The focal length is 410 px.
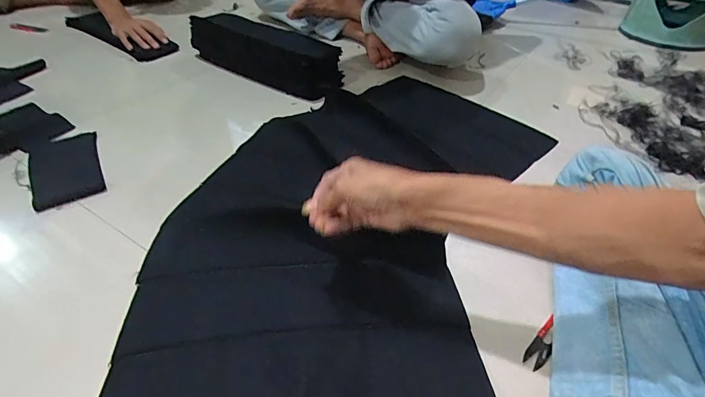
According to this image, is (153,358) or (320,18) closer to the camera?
(153,358)

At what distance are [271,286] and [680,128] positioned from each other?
2.771 ft

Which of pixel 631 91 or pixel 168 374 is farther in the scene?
pixel 631 91

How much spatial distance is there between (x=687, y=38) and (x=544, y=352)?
46.48 inches

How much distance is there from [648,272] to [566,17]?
4.290 ft

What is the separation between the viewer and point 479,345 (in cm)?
45.4

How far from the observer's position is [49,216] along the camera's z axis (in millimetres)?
588

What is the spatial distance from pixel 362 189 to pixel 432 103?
58.8 centimetres

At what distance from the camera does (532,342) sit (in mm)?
455

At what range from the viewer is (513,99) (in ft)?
2.984

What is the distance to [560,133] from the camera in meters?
0.799

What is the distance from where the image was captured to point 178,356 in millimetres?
434

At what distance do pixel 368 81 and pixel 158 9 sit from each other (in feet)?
3.250

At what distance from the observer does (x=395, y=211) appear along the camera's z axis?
39.0cm

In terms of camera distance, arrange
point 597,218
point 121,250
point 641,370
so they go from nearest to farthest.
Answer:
1. point 597,218
2. point 641,370
3. point 121,250

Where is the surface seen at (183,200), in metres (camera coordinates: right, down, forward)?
(-0.257, 0.002, 0.619)

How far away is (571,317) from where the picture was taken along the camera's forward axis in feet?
1.483

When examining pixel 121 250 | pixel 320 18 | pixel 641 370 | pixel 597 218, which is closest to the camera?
pixel 597 218

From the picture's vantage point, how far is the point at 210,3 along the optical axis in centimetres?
137.1

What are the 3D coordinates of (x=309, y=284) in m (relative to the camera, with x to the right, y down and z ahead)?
(-0.053, 0.106, 0.502)

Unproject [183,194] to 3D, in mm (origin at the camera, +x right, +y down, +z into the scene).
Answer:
(-262, -5, 633)

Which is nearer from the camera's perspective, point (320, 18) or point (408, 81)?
point (408, 81)

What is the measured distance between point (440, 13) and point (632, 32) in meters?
0.758
